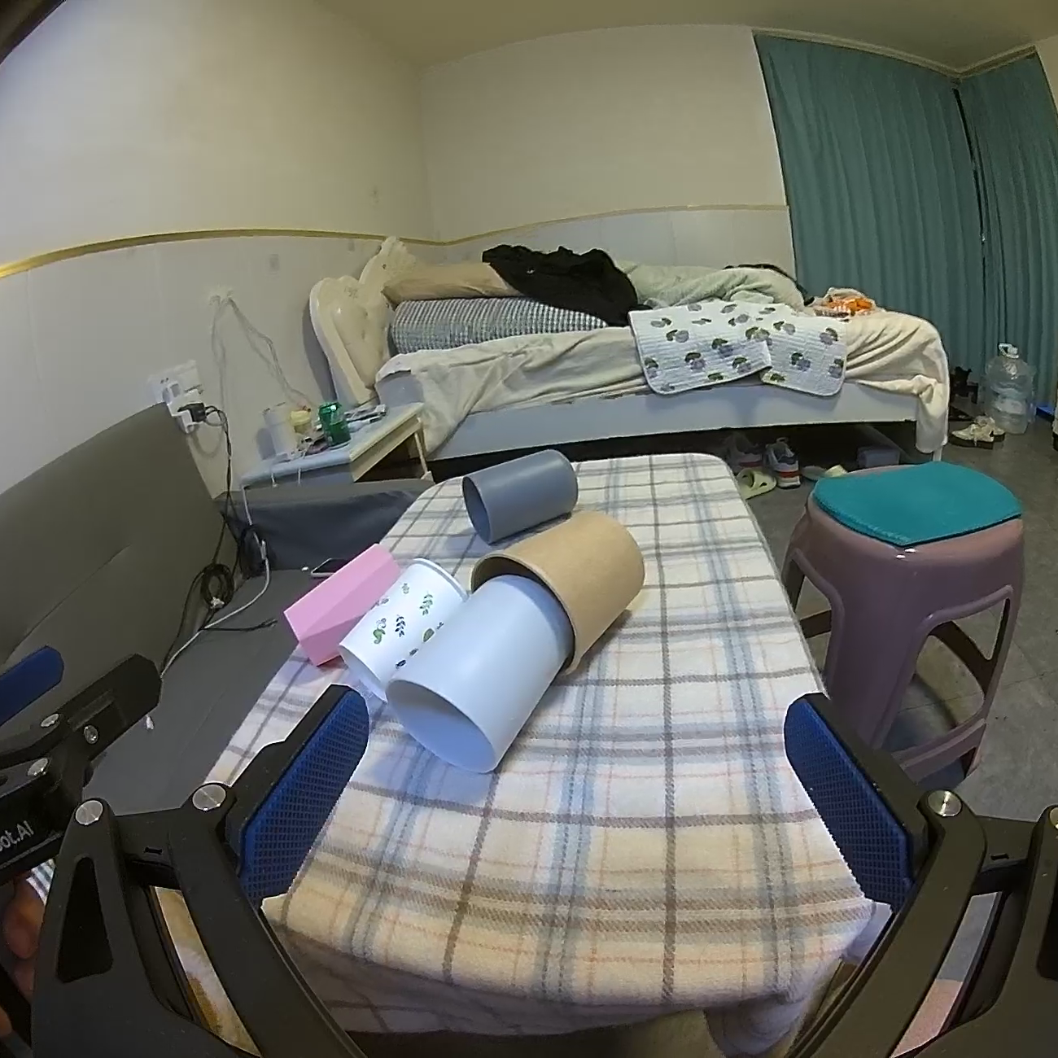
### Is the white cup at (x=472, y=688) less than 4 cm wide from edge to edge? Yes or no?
No.

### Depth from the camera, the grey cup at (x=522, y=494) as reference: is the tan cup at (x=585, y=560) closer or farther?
Closer.

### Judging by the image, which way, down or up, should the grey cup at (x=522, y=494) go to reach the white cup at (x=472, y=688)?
Down.

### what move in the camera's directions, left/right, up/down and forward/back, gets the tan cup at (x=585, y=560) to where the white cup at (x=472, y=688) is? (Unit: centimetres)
5.4 cm to the left, 5.9 cm down and 7.5 cm back.

